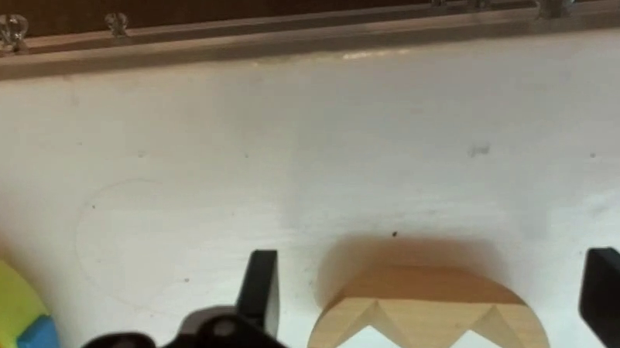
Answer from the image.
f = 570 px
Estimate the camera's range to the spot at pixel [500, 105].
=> 0.169 m
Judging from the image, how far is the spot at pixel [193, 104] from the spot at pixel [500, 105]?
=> 0.093 m
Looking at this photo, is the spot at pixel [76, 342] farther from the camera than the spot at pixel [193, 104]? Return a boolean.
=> true
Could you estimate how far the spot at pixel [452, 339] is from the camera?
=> 0.176 m
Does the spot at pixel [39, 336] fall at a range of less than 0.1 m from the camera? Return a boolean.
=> false
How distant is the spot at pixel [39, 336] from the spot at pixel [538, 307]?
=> 0.164 m
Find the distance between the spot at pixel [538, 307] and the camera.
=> 0.189 m
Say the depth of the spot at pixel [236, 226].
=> 0.188 m
